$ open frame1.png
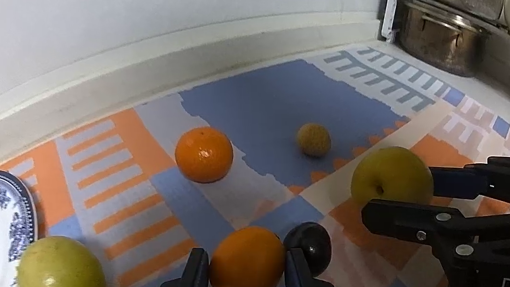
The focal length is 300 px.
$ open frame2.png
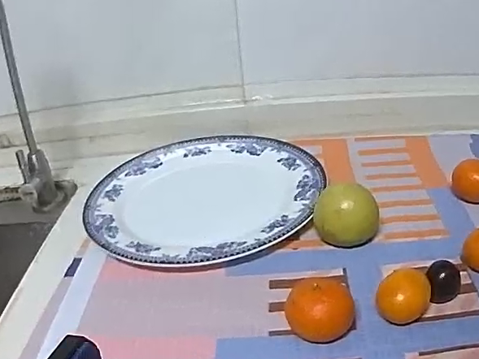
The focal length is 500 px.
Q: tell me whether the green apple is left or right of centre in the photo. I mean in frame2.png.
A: Right
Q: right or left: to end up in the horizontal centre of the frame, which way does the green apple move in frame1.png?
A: Right
